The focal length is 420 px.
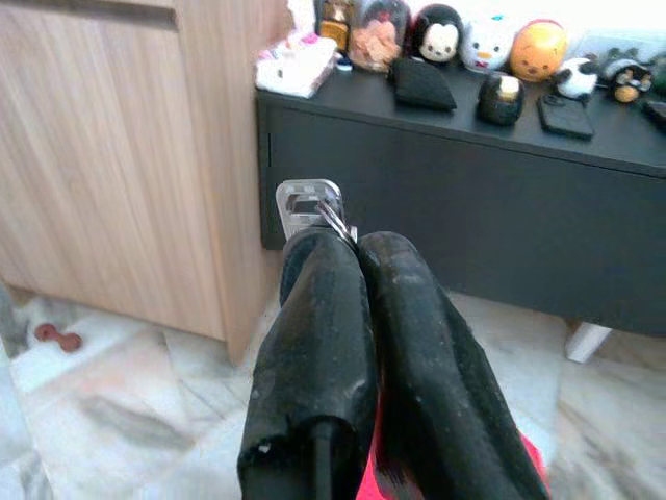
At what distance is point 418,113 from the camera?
2.248ft

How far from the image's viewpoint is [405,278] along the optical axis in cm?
7.3

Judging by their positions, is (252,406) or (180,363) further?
(180,363)

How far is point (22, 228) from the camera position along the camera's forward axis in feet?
2.62

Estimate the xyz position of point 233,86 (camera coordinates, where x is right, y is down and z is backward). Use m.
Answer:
(-0.148, -0.229, -0.616)

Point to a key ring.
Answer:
(309, 205)

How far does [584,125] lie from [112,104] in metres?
0.72

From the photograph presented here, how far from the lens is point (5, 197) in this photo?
75.0 centimetres

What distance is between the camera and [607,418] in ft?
2.95

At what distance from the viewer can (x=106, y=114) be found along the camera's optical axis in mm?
580

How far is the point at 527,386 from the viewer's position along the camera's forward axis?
3.101 feet

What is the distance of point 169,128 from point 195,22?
144 mm

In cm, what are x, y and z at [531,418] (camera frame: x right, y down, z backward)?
(42.3, 37.8, -88.9)

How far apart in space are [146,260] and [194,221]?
0.17m

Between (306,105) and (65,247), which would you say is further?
(65,247)

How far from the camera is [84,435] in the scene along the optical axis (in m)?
0.79

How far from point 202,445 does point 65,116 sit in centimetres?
62.0

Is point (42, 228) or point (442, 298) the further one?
point (42, 228)
